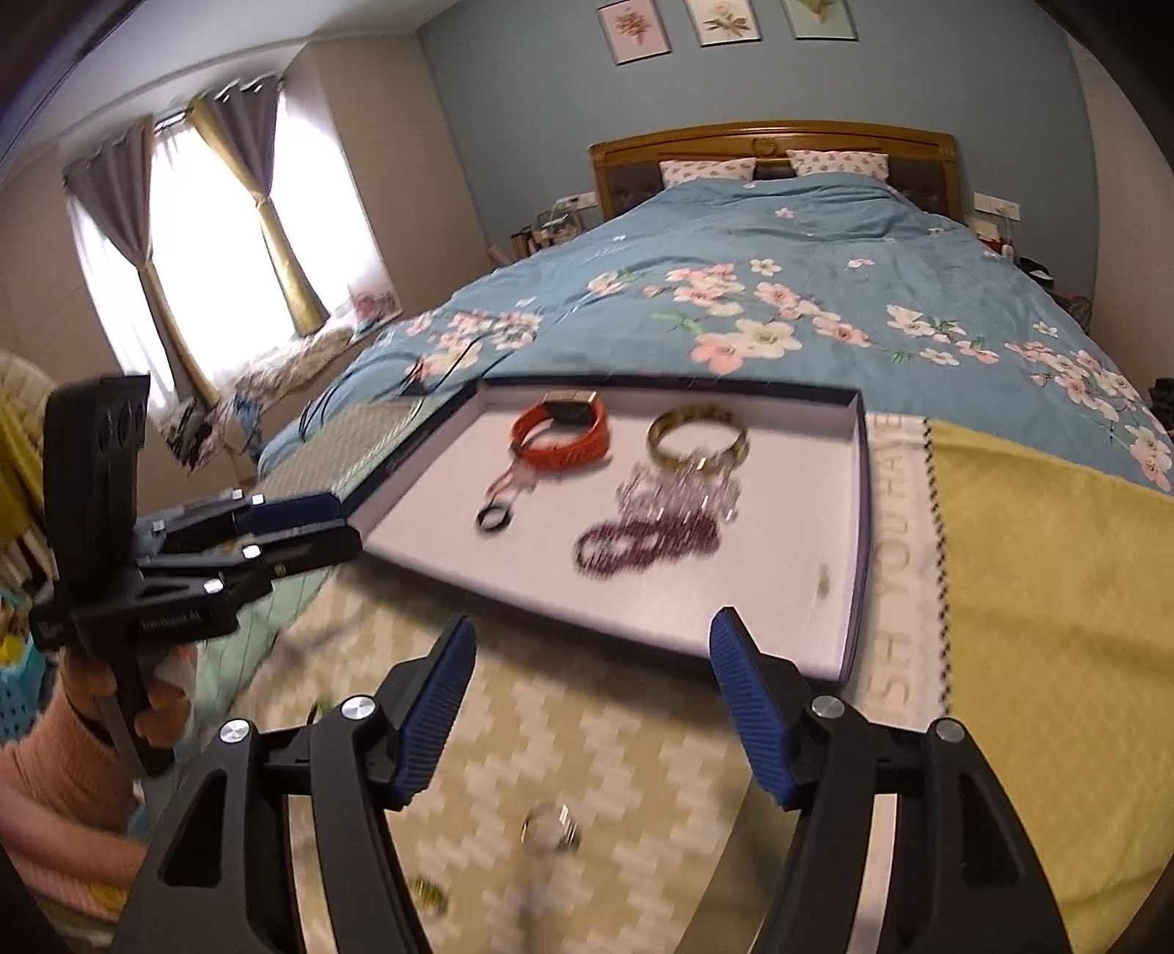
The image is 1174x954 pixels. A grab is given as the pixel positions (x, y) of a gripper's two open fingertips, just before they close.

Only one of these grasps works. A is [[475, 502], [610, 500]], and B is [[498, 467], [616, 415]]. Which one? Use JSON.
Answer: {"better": "B", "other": "misses"}

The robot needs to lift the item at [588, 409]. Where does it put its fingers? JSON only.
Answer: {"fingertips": [[498, 467], [625, 423]]}

